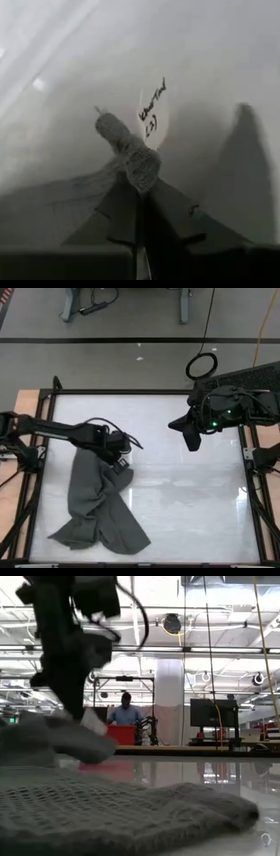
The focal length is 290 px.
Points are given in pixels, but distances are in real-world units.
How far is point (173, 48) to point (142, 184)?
11.7cm.

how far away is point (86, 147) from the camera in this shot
17.7cm.

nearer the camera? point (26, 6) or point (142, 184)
Point (142, 184).

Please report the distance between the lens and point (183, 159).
19.3cm.

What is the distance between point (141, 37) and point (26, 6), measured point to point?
7.1cm.

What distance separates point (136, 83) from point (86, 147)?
5.1cm.

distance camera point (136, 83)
18.0cm.

